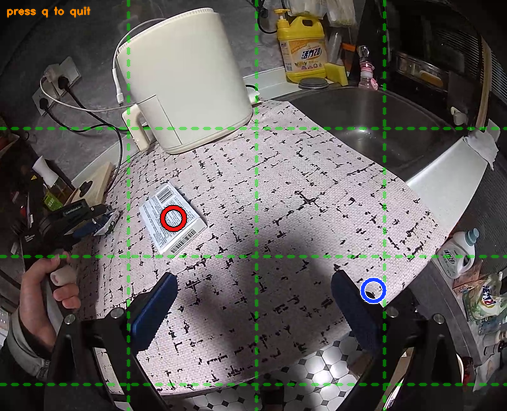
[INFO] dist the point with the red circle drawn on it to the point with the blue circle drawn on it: 22.8 cm.
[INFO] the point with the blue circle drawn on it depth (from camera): 14.1 cm.
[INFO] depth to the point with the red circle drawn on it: 22.1 cm.
